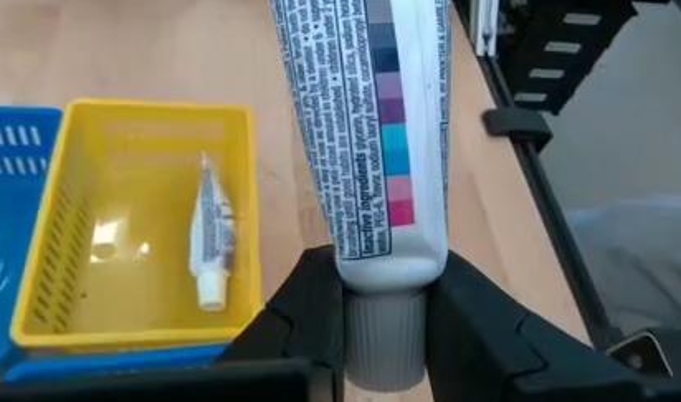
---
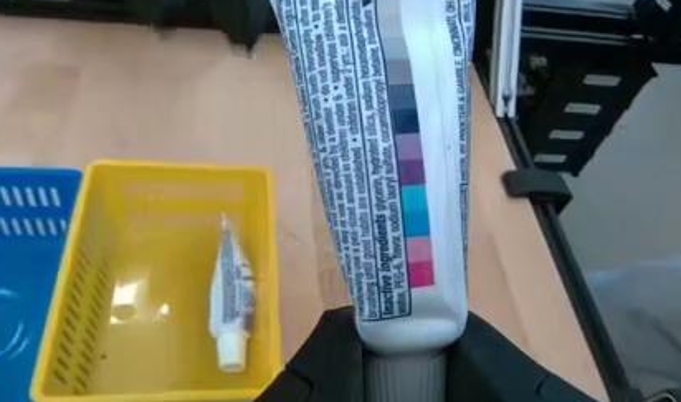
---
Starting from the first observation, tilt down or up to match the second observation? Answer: Up
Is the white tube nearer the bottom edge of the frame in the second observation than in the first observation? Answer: Yes
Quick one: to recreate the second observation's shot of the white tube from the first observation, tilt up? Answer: Yes
